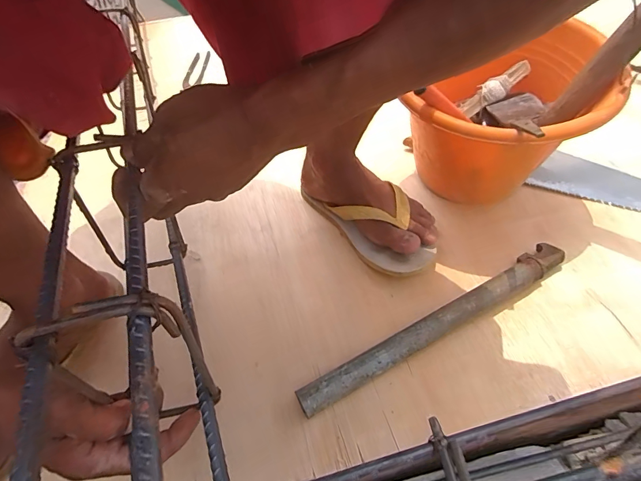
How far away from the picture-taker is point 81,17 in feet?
0.772

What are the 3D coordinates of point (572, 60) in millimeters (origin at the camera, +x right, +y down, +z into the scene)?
(314, -225, 475)

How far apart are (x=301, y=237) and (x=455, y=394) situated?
10.72 inches

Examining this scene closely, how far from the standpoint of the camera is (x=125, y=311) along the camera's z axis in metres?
0.176

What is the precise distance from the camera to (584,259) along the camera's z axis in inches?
17.96

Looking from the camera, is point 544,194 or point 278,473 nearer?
point 278,473

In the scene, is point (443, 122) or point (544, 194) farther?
point (544, 194)

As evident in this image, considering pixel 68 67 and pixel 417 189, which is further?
pixel 417 189

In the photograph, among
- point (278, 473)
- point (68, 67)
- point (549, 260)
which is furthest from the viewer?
point (549, 260)

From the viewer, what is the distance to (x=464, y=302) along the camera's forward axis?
398mm

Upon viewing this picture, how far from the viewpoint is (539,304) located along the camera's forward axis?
0.418 metres

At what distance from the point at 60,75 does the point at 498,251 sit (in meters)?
0.467

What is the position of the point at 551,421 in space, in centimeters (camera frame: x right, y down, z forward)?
(23.0, 18.1, 37.9)

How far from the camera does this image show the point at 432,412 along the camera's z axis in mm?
348

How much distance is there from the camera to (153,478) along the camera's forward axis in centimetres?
13.3

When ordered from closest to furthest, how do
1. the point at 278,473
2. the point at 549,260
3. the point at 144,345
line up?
the point at 144,345 < the point at 278,473 < the point at 549,260

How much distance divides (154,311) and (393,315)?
0.297 meters

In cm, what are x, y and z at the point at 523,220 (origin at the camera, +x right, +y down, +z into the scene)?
(27.2, -2.7, 51.0)

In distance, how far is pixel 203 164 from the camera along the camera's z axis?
24.5 cm

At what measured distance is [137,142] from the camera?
0.268 metres

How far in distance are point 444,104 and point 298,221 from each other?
0.817ft

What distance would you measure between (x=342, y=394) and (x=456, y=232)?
27.3 centimetres

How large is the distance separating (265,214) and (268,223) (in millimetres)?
20
